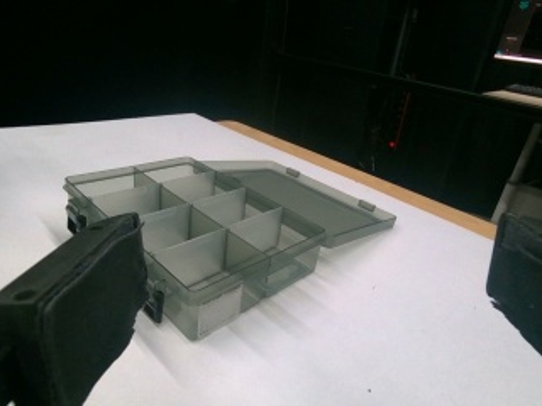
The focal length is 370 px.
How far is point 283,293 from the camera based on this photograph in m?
0.285

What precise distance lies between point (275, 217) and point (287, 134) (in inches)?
54.02

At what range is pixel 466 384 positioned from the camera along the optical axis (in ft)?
0.762

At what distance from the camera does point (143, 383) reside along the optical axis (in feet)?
0.669

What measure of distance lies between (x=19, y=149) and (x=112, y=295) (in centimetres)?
50.4

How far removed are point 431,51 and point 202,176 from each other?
1440 mm

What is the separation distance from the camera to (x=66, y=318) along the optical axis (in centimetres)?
6.1

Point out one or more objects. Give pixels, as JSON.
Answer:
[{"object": "box", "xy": [204, 229]}]

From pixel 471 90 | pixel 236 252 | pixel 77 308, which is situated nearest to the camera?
pixel 77 308

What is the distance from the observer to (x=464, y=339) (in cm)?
26.3

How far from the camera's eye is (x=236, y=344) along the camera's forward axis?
235mm

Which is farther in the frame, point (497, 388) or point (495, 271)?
point (497, 388)

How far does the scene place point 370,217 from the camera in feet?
1.337

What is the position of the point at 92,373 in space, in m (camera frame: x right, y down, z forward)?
(-0.033, 0.032, 0.069)

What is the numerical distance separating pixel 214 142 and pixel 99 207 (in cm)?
32.1

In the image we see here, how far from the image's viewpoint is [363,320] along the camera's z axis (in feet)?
0.879

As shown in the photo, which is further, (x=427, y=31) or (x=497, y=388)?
(x=427, y=31)

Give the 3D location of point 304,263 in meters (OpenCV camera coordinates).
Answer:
(0.026, 0.047, 0.286)
